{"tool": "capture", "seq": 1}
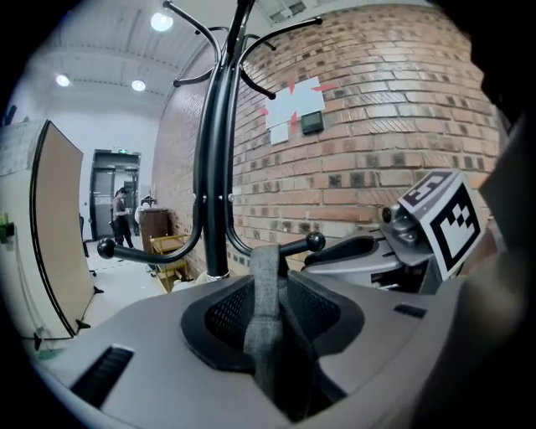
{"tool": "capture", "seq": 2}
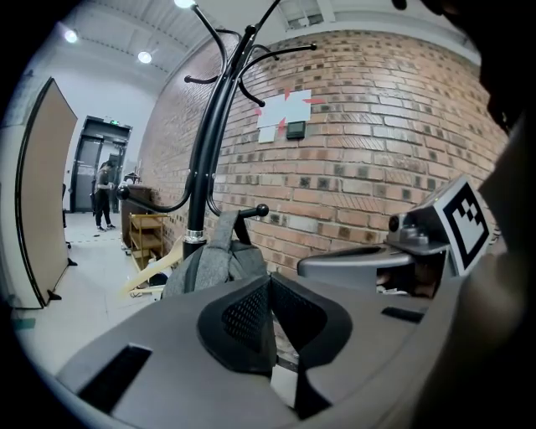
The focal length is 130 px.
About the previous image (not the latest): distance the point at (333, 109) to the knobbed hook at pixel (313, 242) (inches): 21.0
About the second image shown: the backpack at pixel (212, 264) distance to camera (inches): 5.7
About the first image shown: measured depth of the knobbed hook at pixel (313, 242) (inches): 4.7
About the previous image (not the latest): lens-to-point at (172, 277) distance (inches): 51.2
